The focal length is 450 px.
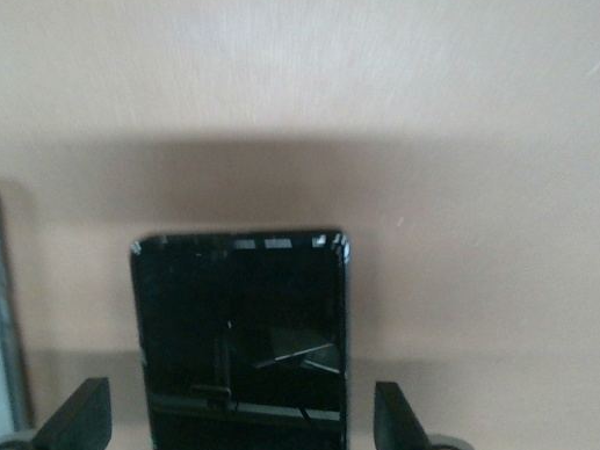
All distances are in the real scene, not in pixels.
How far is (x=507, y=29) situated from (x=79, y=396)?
0.550ft

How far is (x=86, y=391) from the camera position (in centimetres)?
13.4

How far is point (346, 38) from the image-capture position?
0.13 metres

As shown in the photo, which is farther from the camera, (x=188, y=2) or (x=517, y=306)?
(x=517, y=306)

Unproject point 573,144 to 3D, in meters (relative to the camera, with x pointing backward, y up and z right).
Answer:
(-0.142, 0.025, 0.084)

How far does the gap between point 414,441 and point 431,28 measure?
0.12m

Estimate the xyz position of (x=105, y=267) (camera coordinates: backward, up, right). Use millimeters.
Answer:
(-151, -15, -67)

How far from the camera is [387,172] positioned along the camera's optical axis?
0.14 meters

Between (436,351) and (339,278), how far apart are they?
48 mm

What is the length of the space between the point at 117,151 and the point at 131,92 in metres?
0.02

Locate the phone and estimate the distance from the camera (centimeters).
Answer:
(241,354), 14.5 centimeters

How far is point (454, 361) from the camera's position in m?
0.16

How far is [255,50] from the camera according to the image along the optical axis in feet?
0.44

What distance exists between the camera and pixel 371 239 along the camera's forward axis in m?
0.15

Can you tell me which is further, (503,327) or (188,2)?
(503,327)

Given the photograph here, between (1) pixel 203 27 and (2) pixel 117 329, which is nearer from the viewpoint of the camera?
(1) pixel 203 27

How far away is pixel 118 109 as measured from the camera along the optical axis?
139 millimetres

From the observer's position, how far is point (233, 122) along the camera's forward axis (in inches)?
5.50
